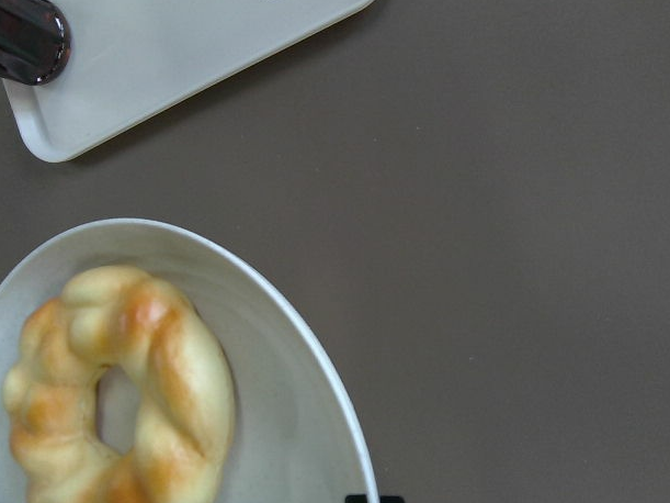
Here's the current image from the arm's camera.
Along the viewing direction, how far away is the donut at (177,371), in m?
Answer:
0.171 m
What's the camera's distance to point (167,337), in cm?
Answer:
17.6 cm
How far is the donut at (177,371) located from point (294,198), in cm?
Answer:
18.8 cm
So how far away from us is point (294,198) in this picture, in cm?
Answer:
34.0 cm
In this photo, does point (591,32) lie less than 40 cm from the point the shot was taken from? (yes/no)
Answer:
Yes
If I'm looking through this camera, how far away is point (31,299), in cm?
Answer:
20.6 cm
